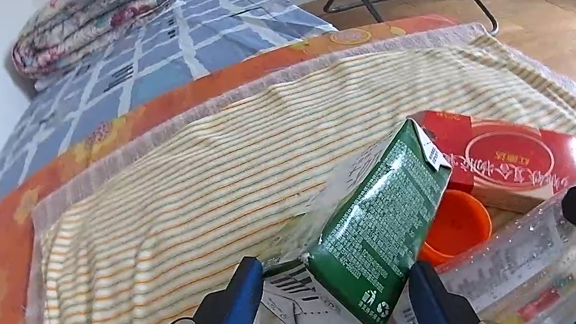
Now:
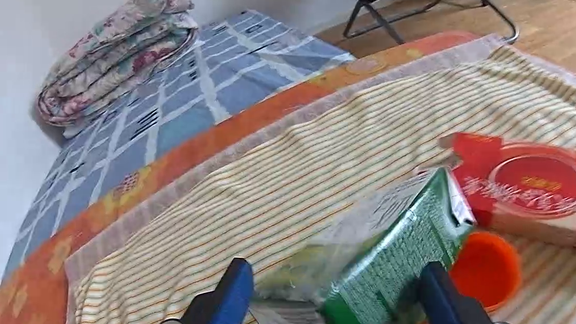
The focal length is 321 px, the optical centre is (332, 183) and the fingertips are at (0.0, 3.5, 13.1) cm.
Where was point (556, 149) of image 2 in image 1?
[529, 130]
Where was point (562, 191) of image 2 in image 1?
[533, 165]
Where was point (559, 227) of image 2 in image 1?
[531, 197]
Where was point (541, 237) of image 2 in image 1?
[513, 207]
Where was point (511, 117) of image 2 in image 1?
[489, 98]
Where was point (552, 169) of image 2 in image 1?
[524, 145]
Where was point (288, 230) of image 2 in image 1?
[266, 180]
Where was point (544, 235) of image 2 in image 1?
[516, 204]
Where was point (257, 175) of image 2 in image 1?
[236, 128]
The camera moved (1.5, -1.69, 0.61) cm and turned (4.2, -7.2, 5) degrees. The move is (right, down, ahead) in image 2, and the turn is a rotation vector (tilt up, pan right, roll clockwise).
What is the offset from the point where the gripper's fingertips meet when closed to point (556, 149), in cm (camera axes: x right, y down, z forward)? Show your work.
Match in image 1: (529, 130)
Lens distortion: too large to triangulate
Depth: about 19.1 cm
Right of the camera: about 16.2 cm
Down from the camera: about -2.5 cm
From the fingertips = (right, down, depth) - fingertips = (16.2, -2.5, 19.1) - (0.0, 3.5, 13.1) = (16.2, -6.0, 6.0) cm
Between the fingers? no
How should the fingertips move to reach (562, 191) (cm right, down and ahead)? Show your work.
Match in image 1: (533, 165)
Lens distortion: too large to triangulate
Depth: about 16.7 cm
Right of the camera: about 14.7 cm
Down from the camera: about 0.5 cm
From the fingertips = (right, down, depth) - fingertips = (14.7, 0.5, 16.7) - (0.0, 3.5, 13.1) = (14.7, -3.0, 3.6) cm
Between the fingers? no
